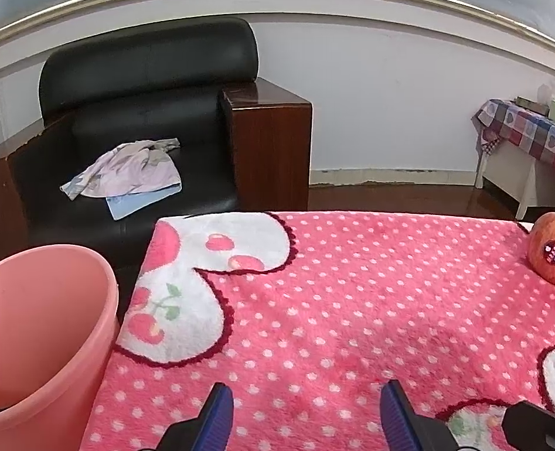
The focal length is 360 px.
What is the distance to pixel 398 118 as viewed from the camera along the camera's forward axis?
1604 mm

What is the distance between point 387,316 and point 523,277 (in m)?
0.180

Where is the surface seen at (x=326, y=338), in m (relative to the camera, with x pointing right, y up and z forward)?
(0.037, -0.085, 0.260)

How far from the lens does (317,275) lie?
12.97 inches

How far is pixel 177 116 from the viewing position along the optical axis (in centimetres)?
115.8

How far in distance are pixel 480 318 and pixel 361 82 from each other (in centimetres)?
142.6

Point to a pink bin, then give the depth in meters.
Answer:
[19, 365], 0.316 meters

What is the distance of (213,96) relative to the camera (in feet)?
3.876

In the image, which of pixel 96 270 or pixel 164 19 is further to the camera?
pixel 164 19

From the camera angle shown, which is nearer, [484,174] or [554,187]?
[554,187]

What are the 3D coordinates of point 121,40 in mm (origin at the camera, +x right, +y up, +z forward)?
(-568, 703, 1112)

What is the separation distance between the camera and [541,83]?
61.12 inches

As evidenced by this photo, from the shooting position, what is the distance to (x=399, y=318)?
0.279 m

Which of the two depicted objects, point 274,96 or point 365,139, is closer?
point 274,96

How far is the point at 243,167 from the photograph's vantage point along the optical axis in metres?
0.817

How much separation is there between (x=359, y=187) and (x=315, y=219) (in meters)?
1.384

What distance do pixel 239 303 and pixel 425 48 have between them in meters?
1.610

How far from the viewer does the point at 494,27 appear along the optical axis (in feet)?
4.430
